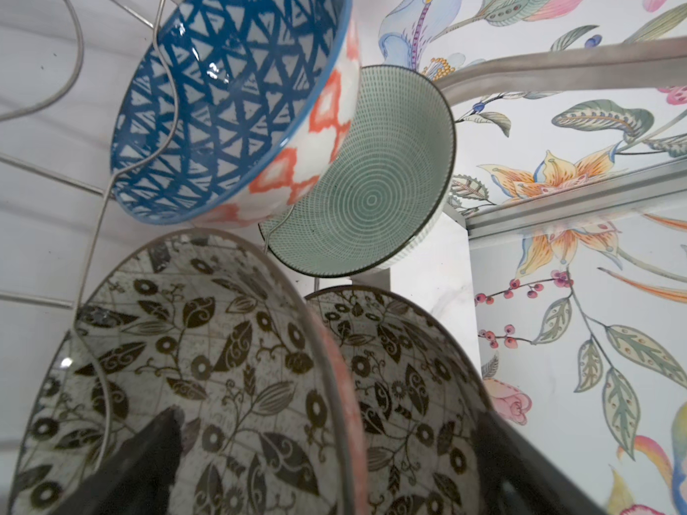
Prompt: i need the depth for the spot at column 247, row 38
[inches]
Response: 6

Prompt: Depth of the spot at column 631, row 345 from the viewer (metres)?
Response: 0.44

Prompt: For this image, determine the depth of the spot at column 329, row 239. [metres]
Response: 0.17

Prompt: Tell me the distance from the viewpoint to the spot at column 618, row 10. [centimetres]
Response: 27

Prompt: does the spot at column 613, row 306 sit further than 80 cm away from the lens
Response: No.

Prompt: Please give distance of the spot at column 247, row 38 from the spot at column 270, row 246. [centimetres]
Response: 10

